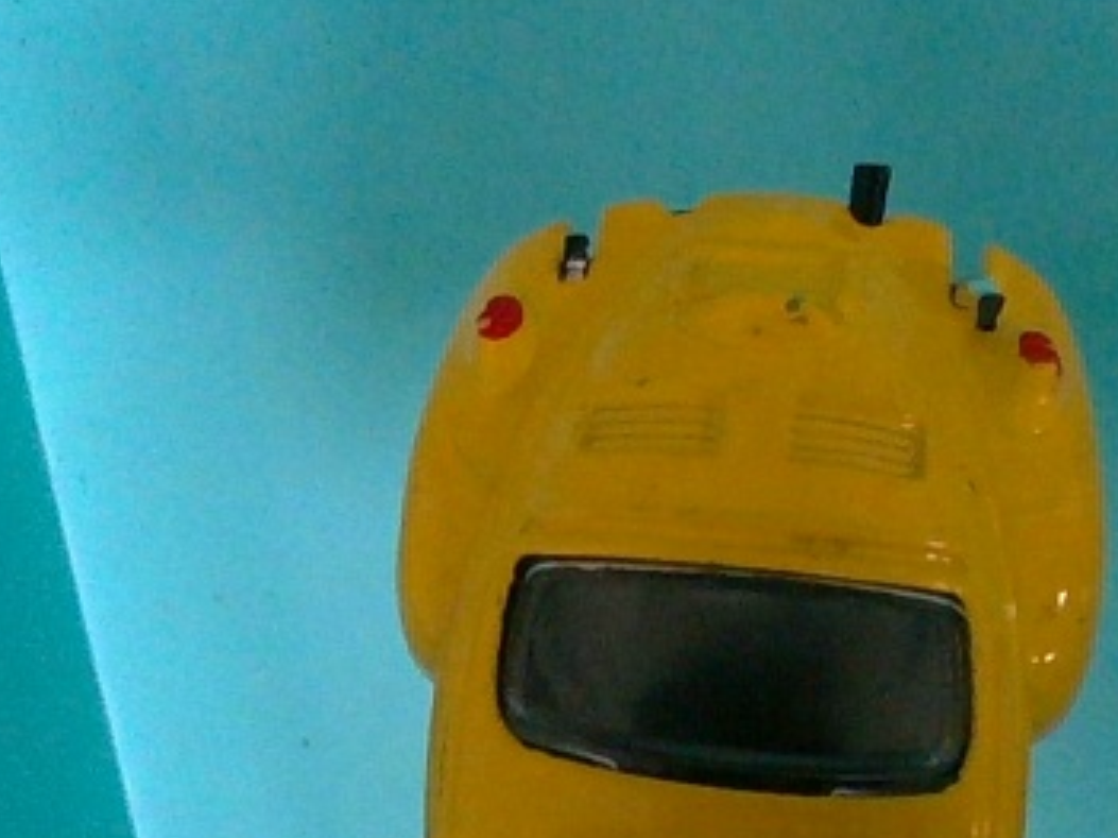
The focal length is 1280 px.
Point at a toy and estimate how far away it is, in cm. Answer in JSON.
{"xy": [746, 565], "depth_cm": 7.1}
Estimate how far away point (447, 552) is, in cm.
8.2
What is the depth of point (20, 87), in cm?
18.3
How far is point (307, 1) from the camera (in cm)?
17.5
